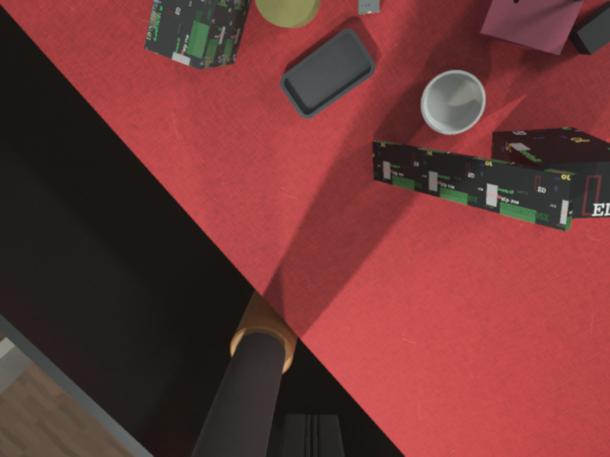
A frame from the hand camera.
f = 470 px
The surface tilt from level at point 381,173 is 50 deg.
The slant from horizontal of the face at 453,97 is 0 deg.
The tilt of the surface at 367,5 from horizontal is 0 deg.
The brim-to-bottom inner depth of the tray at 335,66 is 0.3 in.
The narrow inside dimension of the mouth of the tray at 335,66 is 1.9 in.
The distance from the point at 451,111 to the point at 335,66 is 5.5 in.
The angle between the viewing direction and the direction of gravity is 23 deg.
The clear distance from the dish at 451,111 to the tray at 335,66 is 2.3 in.
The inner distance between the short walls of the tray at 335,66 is 3.6 in.
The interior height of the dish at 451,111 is 0.8 in.
